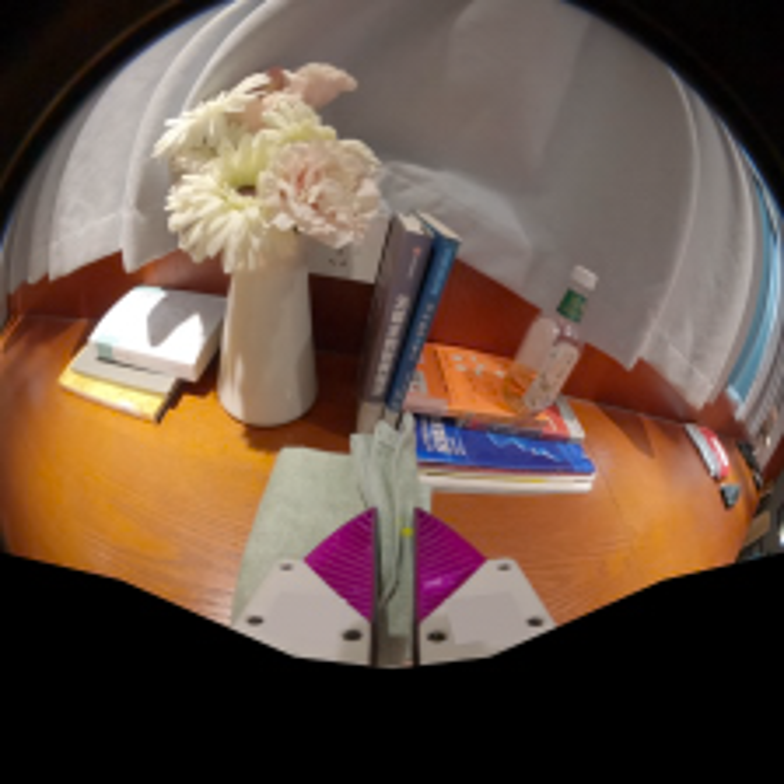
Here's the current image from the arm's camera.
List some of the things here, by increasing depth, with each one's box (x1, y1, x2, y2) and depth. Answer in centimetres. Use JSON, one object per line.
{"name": "white flower", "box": [168, 172, 294, 273], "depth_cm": 14.0}
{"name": "white flower", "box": [256, 140, 382, 248], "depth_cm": 15.7}
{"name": "blue upright book", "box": [385, 214, 462, 427], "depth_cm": 21.2}
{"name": "gray upright book", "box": [357, 214, 430, 434], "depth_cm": 22.3}
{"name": "white vase", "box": [217, 245, 318, 427], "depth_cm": 30.3}
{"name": "white book", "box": [88, 287, 228, 382], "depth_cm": 31.5}
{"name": "white book", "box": [420, 472, 595, 494], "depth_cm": 32.2}
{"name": "clear plastic bottle", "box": [504, 266, 598, 413], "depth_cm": 32.6}
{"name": "blue paperback book", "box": [416, 416, 595, 476], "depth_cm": 35.0}
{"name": "orange book", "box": [402, 343, 584, 441], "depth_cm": 40.2}

